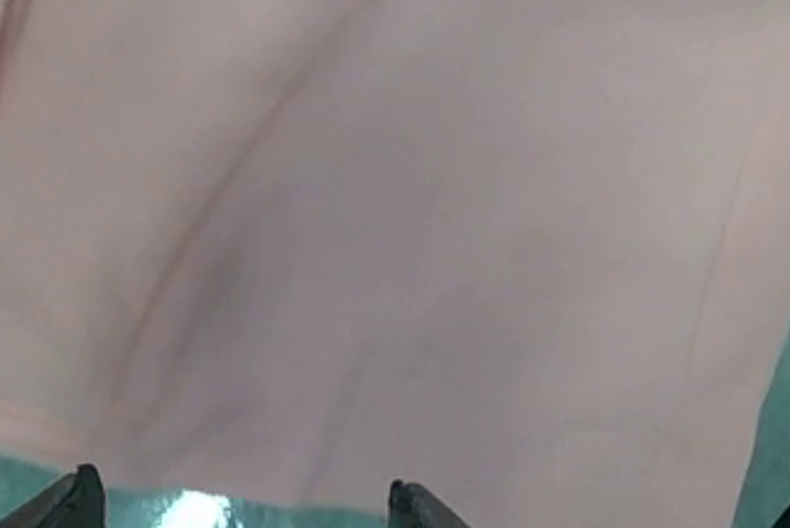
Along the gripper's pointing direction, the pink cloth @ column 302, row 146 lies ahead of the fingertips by 0.12 metres.
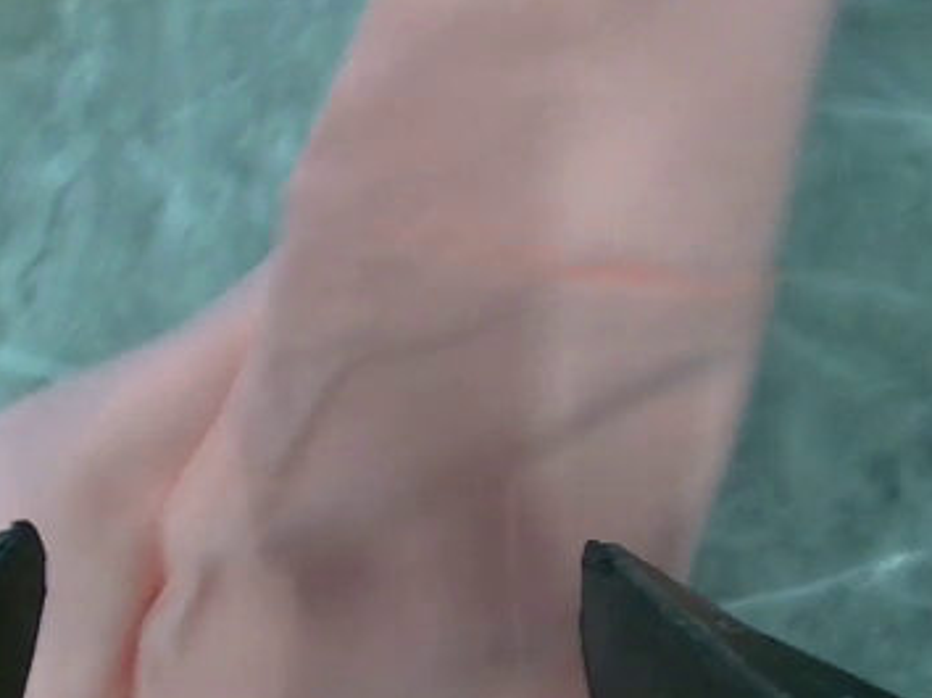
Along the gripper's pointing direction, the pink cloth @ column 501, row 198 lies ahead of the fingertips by 0.06 metres.
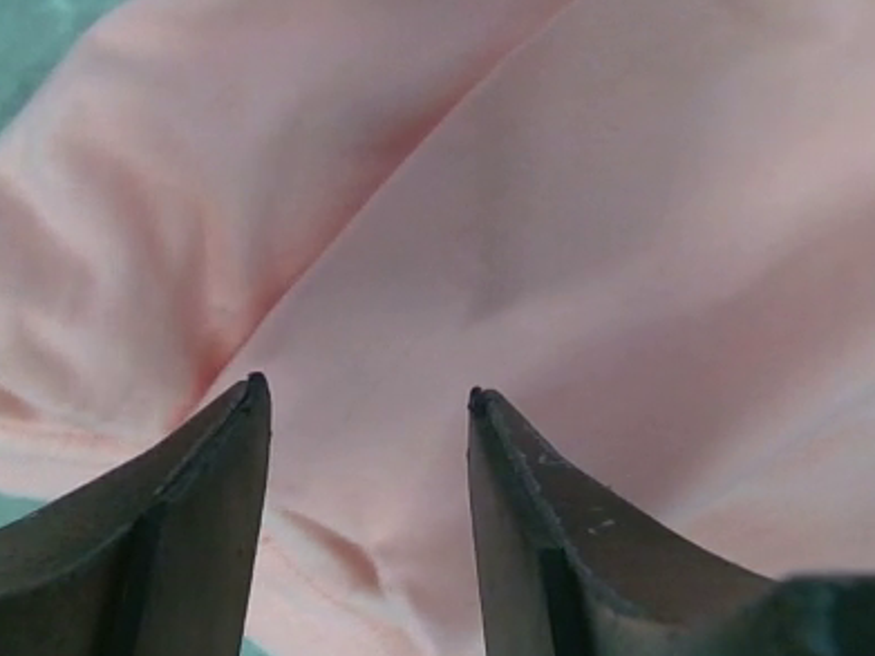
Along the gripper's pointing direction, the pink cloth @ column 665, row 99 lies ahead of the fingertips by 0.05 metres.
